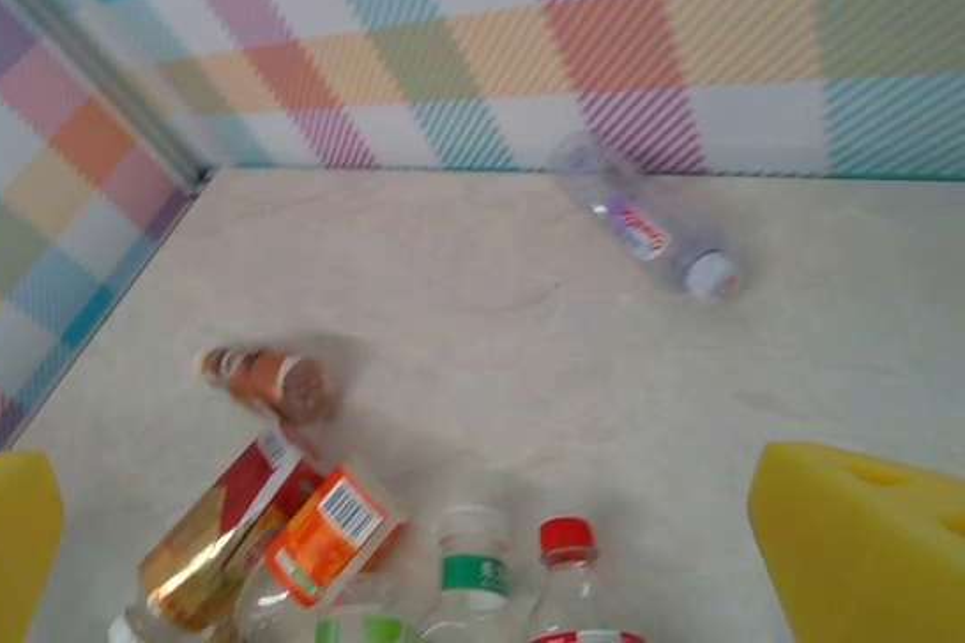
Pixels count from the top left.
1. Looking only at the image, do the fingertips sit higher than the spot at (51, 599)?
yes
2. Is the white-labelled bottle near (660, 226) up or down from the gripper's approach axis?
down
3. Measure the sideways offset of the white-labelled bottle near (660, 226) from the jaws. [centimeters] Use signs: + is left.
-18.0
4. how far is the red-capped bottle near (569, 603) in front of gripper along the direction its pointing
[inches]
6.5
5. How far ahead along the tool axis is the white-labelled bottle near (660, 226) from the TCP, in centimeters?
35.4
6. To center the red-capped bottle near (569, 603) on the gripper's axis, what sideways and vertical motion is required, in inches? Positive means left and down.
[-3.5, 10.3]
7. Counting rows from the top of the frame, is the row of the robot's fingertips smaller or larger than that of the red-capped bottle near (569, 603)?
smaller
